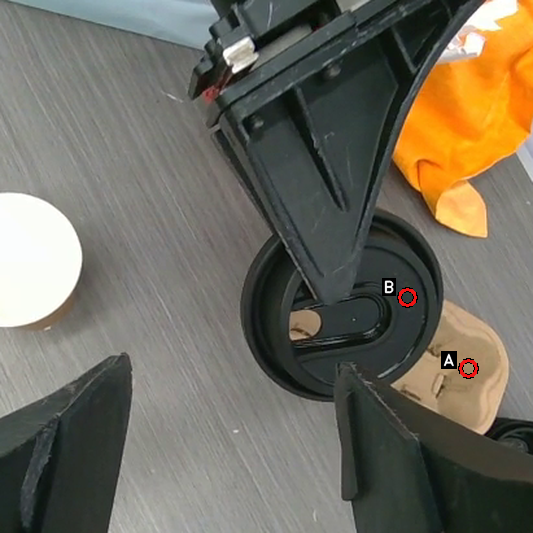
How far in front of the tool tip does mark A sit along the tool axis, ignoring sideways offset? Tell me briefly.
Mark A: 159 millimetres.

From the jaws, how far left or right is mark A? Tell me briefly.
Looks like 198 millimetres to the right.

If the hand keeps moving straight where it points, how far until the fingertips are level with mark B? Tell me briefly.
Mark B: 56 millimetres.

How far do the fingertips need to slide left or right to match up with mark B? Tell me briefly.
Best guess: 71 millimetres to the right.

